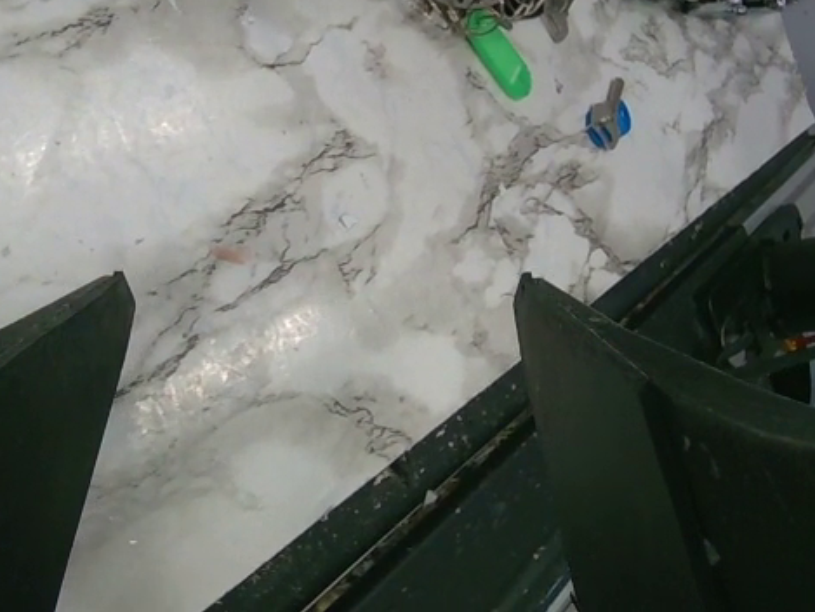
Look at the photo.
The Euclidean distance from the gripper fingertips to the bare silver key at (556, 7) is 281mm.
